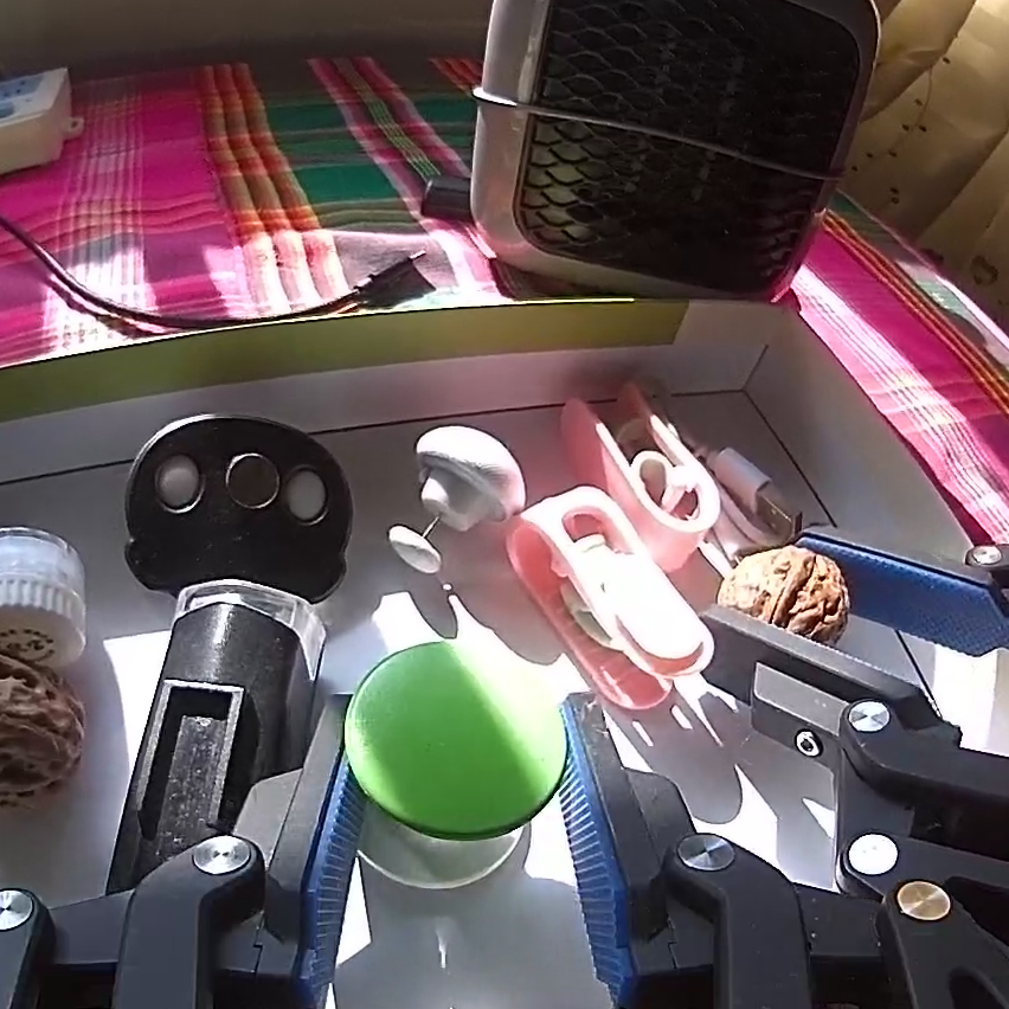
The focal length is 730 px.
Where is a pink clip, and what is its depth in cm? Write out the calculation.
Pixel: (574, 548)
Edges: (537, 504), (669, 685)
Span in the image = √((669 − 537)² + (685 − 504)²) = 224 px
Real span ≈ 4.5 cm
Depth = focal length × real span / span in the image = 730 × 4.5 / 224 = 14.7 cm
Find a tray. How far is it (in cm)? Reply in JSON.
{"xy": [462, 997], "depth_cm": 10.7}
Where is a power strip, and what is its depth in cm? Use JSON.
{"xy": [8, 126], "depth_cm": 23.9}
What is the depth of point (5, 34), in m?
0.319
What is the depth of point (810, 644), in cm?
12.0
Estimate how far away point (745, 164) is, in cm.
18.7
